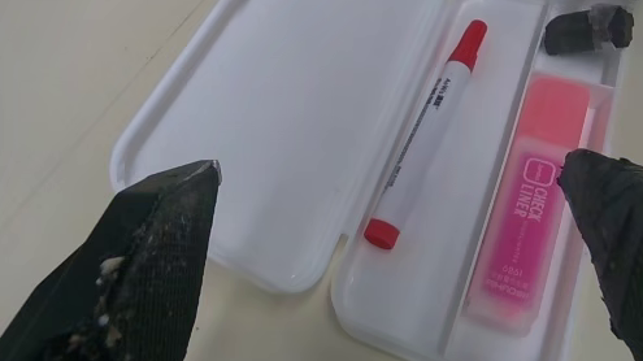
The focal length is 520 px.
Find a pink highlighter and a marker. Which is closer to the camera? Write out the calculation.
Pink highlighter: at (507, 285), depth ≈ 18.7 cm
Marker: at (418, 152), depth ≈ 22.3 cm
Depths: 18.7 < 22.3
Answer: pink highlighter
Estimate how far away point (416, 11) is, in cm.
26.3
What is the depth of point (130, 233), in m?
0.07
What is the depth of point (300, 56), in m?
0.21
